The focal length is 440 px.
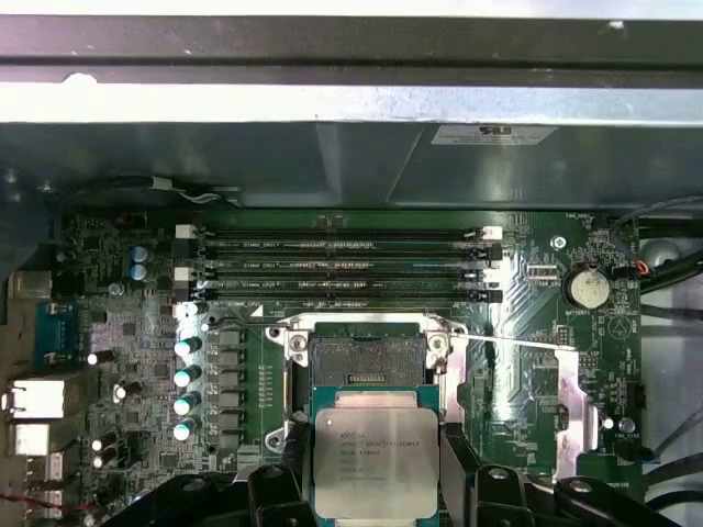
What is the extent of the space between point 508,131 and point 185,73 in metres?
0.08

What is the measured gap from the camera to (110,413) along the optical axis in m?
0.22

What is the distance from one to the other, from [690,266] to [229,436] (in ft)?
0.85

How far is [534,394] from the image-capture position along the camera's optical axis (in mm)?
224

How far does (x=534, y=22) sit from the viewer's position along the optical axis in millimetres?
74

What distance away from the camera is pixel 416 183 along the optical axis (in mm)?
176

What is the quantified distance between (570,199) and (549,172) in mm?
59

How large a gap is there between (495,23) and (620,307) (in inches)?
7.94

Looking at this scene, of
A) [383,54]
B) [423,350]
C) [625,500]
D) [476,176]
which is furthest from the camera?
[423,350]

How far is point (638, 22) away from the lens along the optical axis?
0.07 m

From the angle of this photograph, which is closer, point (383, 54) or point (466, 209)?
point (383, 54)

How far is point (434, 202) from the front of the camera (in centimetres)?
21.8

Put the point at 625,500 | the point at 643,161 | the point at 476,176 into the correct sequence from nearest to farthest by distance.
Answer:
the point at 625,500 < the point at 643,161 < the point at 476,176

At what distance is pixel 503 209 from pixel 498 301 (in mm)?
52

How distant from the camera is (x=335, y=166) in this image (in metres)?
0.15

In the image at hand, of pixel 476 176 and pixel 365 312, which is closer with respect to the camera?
pixel 476 176

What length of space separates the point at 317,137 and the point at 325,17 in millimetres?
50

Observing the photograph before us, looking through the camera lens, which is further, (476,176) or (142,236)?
(142,236)

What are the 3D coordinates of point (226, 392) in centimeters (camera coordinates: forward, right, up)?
(21.7, -6.2, -6.2)

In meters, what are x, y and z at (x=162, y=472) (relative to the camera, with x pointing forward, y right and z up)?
(0.222, -0.097, -0.105)

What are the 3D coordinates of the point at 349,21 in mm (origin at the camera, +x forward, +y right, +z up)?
(75, 0, 43)

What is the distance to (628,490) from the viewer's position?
0.22 meters

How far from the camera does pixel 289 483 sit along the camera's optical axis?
0.349ft
